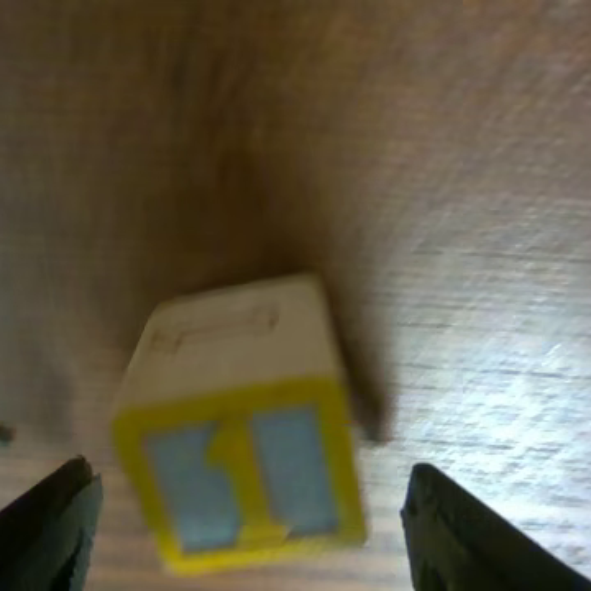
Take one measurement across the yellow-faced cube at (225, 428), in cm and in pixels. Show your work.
Real size: about 3.0 cm
Endpoints: (118, 450), (347, 405)
Apparent size = sqrt((347 - 118)^2 + (450 - 405)^2) = 233 px
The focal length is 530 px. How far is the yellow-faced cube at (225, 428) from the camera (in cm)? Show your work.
Distance from the camera = focal length * real size / apparent size = 530 * 3.0 / 233 = 6.8 cm
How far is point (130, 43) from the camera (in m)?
0.08
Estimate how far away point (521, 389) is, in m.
0.10
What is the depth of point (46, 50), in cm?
7.8
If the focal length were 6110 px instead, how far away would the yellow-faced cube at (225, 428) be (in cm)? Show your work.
Distance from the camera = focal length * real size / apparent size = 6110 * 3.0 / 233 = 78.7 cm
